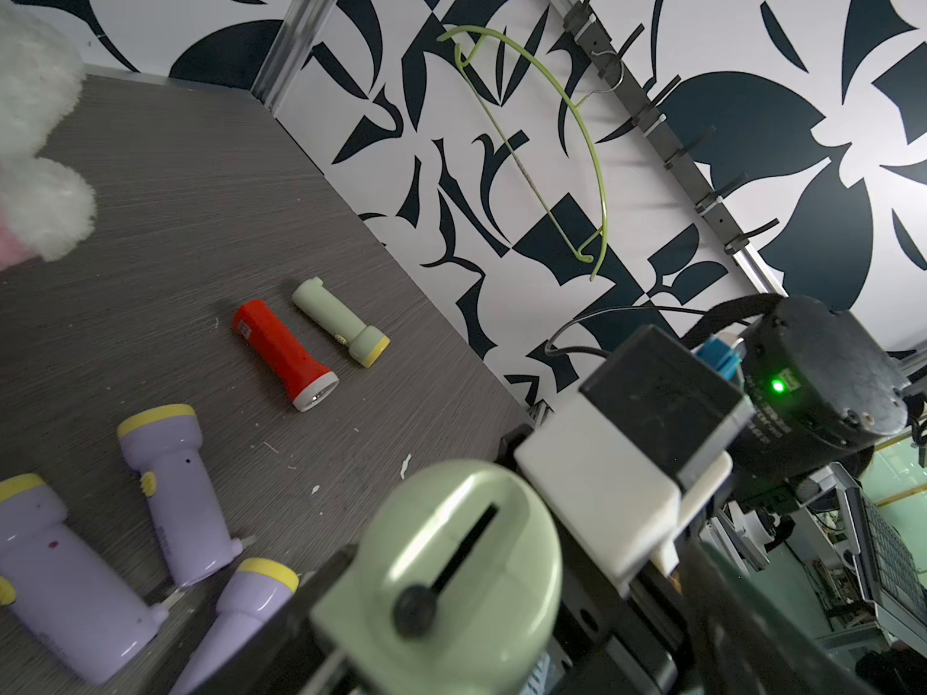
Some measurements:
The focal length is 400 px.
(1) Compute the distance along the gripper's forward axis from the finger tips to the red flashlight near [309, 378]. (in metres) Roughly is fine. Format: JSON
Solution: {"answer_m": 0.29}
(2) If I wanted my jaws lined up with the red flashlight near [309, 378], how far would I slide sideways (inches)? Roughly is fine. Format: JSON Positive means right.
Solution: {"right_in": -9}
